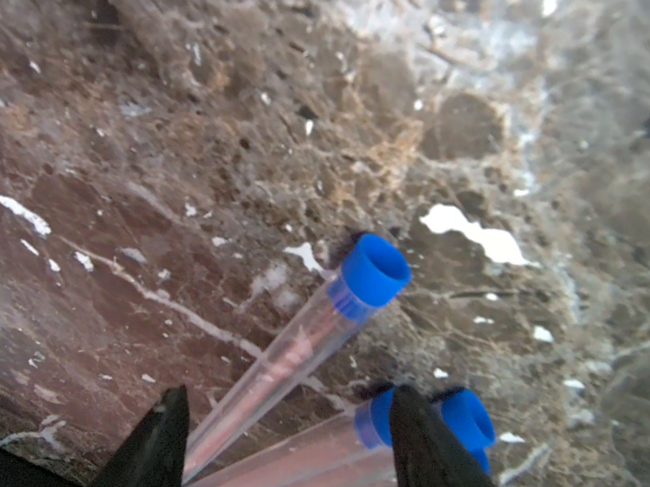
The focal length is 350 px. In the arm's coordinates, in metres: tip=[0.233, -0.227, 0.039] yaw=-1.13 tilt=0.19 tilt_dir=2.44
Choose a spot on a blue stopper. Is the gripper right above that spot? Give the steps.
Blue stopper: at (375, 271)
Spot straight below the gripper: (298, 324)
Offset right in the picture: about 0.021 m
Offset up in the picture: about 0.032 m
Picture right, in the arm's axes = (cos(yaw), sin(yaw)) = (cos(-1.13), sin(-1.13)) = (0.427, -0.904)
Picture up, in the arm's axes = (-sin(yaw), cos(yaw)) = (0.904, 0.427)
Move = offset right * picture right + offset up * picture up = 0.021 * (0.427, -0.904) + 0.032 * (0.904, 0.427) = (0.038, -0.005) m
Goal = tip + move = (0.233, -0.227) + (0.038, -0.005) = (0.271, -0.232) m
Distance to move = sqrt(0.038^2 + (-0.005)^2) = 0.038 m
Lined up (within 0.02 m)? 0.038 >= 0.02, so no
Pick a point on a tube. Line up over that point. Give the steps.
Tube: at (347, 444)
Spot straight below the gripper: (298, 324)
Offset right in the picture: about 0.021 m
Offset up in the picture: about -0.057 m
Picture right, in the arm's axes = (cos(yaw), sin(yaw)) = (cos(-1.13), sin(-1.13)) = (0.427, -0.904)
Picture up, in the arm's axes = (-sin(yaw), cos(yaw)) = (0.904, 0.427)
Move = offset right * picture right + offset up * picture up = 0.021 * (0.427, -0.904) + (-0.057) * (0.904, 0.427) = (-0.043, -0.043) m
Goal = tip + move = (0.233, -0.227) + (-0.043, -0.043) = (0.190, -0.270) m
Distance to move = sqrt((-0.043)^2 + (-0.043)^2) = 0.061 m
Lined up before the move (within 0.02 m)? 0.061 >= 0.02, so no
